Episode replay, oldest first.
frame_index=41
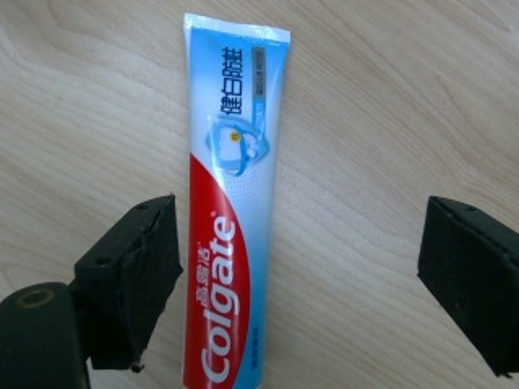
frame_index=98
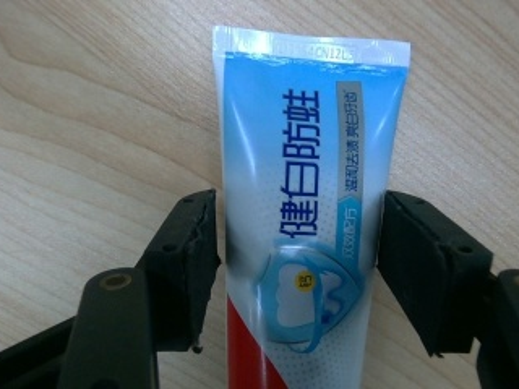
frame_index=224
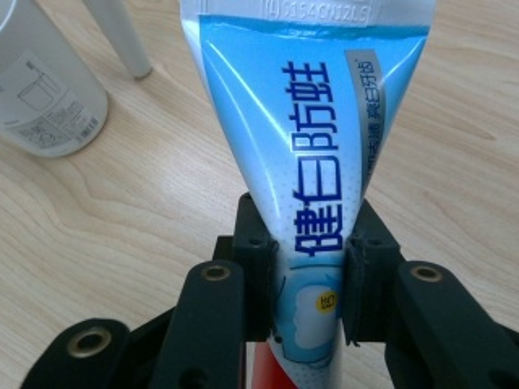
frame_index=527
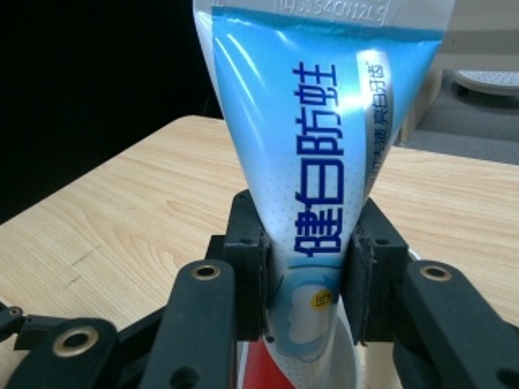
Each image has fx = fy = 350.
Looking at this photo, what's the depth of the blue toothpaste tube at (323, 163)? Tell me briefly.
Its depth is about 78mm.
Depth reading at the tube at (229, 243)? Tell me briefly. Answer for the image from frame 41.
161mm.
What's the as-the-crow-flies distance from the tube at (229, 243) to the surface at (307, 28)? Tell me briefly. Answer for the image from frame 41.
Somewhere around 134mm.
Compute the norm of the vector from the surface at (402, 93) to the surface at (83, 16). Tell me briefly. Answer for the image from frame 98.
Straight line: 103mm.
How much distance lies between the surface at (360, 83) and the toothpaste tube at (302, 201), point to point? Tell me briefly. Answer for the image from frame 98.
I get 39mm.
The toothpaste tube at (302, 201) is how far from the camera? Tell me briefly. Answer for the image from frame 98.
I'd estimate 96mm.
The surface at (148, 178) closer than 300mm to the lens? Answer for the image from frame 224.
Yes
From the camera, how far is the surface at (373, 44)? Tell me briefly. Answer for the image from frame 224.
About 85mm from the camera.
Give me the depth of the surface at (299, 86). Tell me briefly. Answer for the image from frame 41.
The depth is 202mm.
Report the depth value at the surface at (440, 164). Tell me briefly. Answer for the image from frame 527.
I'd say 347mm.
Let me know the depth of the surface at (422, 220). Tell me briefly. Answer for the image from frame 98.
Close to 76mm.
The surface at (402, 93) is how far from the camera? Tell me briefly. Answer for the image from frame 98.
Looks like 110mm.
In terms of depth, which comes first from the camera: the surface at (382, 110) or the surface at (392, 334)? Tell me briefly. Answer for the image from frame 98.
The surface at (382, 110) sits closer.
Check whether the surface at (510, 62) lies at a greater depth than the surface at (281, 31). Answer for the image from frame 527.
Yes
